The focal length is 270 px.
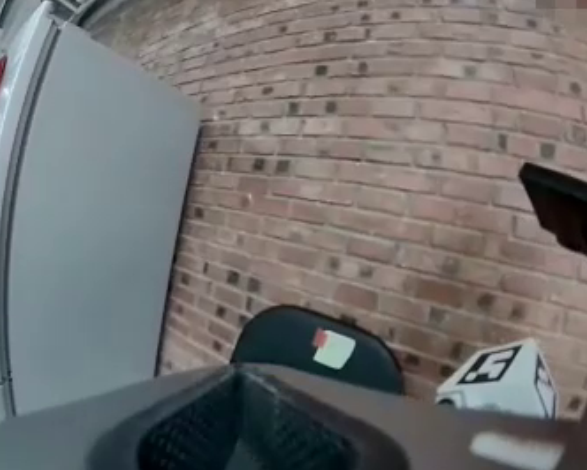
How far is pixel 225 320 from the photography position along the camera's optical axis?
79.2 centimetres

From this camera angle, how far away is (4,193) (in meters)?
0.317

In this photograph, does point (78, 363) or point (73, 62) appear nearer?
point (73, 62)

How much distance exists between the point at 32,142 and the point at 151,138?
12.36 inches

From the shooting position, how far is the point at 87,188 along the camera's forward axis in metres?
0.490

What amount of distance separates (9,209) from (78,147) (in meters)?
0.203

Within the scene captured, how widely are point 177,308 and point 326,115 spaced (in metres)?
0.791

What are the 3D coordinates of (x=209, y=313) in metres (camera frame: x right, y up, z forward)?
(-0.265, -0.259, 0.815)

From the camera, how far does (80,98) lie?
42.2 cm

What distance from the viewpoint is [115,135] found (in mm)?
528

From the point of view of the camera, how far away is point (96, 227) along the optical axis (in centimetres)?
53.2

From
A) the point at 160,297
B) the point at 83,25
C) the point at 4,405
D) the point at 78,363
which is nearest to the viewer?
the point at 4,405

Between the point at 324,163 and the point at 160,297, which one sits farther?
the point at 160,297

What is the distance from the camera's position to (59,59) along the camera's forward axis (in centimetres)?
35.4

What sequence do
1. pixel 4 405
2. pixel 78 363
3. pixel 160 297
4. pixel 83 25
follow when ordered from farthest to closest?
pixel 83 25, pixel 160 297, pixel 78 363, pixel 4 405

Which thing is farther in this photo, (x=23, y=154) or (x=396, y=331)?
(x=396, y=331)

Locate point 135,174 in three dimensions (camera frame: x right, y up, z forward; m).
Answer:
(-0.409, 0.164, 0.608)

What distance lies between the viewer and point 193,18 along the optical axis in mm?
928

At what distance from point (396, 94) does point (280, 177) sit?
37.7 centimetres

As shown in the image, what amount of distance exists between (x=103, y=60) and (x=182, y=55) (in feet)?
1.987

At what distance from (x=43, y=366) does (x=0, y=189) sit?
446mm

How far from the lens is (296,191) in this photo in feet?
2.388

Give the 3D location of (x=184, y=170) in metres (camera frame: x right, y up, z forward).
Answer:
(-0.336, 0.207, 0.776)
